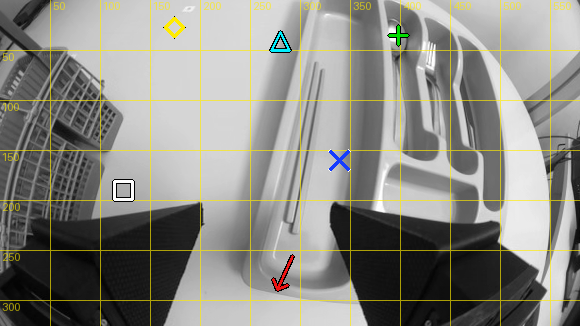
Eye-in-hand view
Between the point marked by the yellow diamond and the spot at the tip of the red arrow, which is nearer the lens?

spot at the tip of the red arrow

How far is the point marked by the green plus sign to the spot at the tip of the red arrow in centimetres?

33

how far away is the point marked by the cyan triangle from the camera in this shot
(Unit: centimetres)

25

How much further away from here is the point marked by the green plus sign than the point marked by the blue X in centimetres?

4

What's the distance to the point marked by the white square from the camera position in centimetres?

18

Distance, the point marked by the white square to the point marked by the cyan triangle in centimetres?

25

